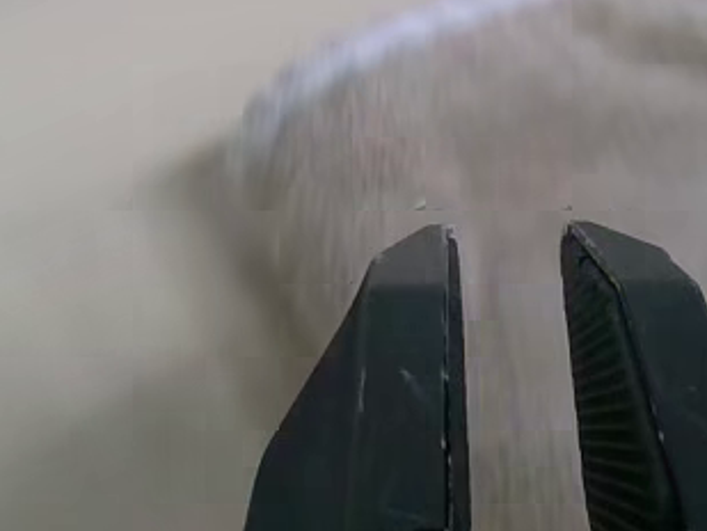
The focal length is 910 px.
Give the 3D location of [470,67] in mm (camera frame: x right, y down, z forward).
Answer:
(26, -44, 197)

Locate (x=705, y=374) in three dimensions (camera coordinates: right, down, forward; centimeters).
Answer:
(2.7, 0.8, 6.9)

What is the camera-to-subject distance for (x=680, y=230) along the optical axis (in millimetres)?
175

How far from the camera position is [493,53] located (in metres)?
0.202

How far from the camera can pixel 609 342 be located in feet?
0.249

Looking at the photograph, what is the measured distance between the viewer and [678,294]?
76 millimetres

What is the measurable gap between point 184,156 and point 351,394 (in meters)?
0.133

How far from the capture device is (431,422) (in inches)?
2.62

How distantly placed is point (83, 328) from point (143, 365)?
0.014 m

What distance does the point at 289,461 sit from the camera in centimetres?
6.7

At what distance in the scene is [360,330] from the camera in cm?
7.6

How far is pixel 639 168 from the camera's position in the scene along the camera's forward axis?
0.618 feet

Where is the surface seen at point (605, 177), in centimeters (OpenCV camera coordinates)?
(5.3, -1.8, 18.5)

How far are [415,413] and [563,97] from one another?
0.146 meters

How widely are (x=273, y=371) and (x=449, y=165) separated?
5.3 centimetres

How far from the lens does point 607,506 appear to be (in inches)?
2.97
